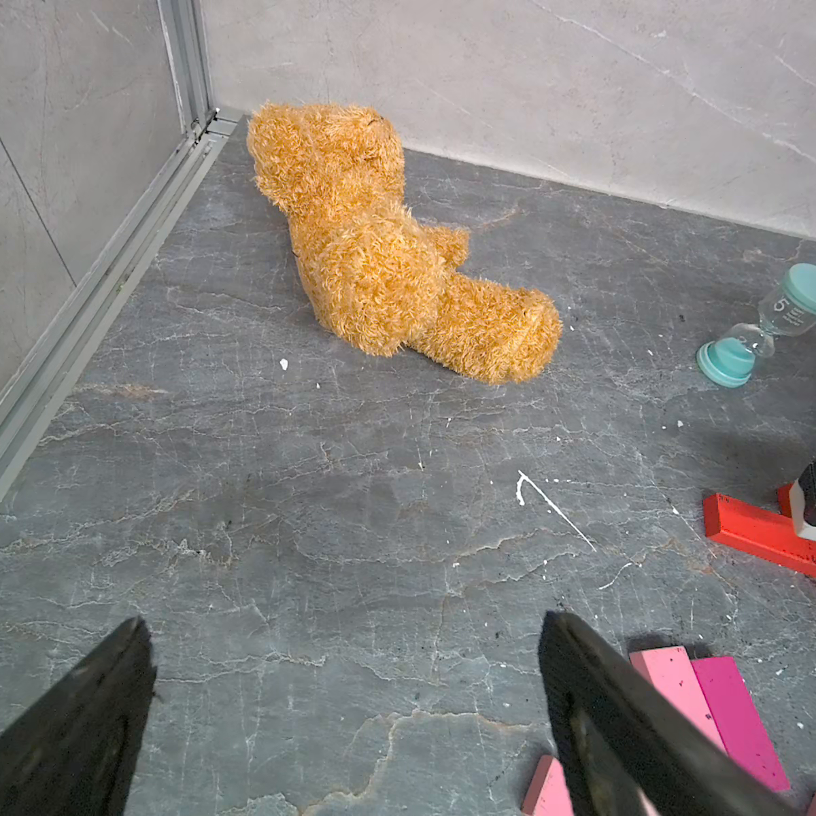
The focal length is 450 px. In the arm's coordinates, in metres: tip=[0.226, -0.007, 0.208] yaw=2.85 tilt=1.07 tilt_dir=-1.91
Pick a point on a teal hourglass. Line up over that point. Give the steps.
Teal hourglass: pixel (774, 321)
Where the gripper would land: (321, 697)
Error right in the picture ≈ 0.341 m
Error up in the picture ≈ 0.229 m
Picture right, in the arm's axes = (cos(yaw), sin(yaw)) = (cos(2.85), sin(2.85)) = (-0.958, 0.287)
Picture up, in the arm's axes = (-sin(yaw), cos(yaw)) = (-0.287, -0.958)
Move = error right * picture right + error up * picture up = 0.341 * (-0.958, 0.287) + 0.229 * (-0.287, -0.958) = (-0.392, -0.122) m
Goal = tip + move = (0.226, -0.007) + (-0.392, -0.122) = (-0.166, -0.129) m
Length of the move = sqrt((-0.392)^2 + (-0.122)^2) = 0.411 m
Lined up before the move (within 0.02 m)? 0.411 >= 0.02, so no
